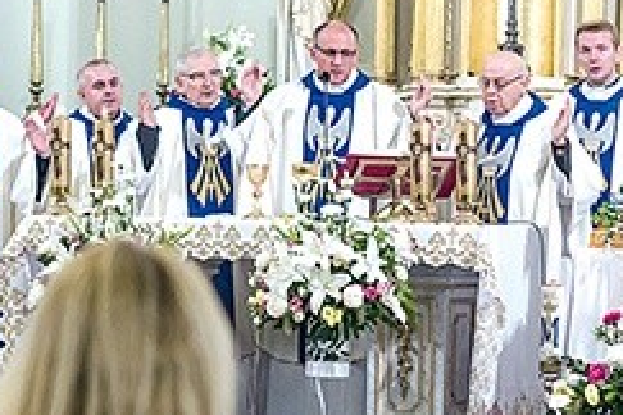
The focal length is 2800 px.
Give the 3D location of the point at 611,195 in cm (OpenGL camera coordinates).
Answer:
(116, 4, -1077)

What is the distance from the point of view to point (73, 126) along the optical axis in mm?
11924

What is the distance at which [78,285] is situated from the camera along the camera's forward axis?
2671 millimetres

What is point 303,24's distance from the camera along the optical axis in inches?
547

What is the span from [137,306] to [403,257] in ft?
23.6

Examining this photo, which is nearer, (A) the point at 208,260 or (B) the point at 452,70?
(A) the point at 208,260

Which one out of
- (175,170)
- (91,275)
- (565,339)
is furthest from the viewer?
(175,170)

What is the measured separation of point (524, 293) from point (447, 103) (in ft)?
10.5

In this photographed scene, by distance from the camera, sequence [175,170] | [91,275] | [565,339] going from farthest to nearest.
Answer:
[175,170]
[565,339]
[91,275]

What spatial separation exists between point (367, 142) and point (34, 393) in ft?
28.3

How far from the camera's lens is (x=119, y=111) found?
12.2m

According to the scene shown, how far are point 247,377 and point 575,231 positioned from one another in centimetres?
147

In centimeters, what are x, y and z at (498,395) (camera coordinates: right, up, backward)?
(67, -67, -993)

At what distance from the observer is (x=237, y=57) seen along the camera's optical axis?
1287cm

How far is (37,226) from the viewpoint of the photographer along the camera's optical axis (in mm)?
10658

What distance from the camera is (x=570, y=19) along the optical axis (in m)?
13.2

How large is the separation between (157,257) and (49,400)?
175mm

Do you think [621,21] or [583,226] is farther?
[621,21]

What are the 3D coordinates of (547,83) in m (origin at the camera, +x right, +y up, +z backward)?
(1.11, 0.58, -13.16)

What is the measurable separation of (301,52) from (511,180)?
3.18 m

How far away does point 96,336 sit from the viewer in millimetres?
2646

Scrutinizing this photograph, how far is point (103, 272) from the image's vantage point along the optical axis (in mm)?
2673
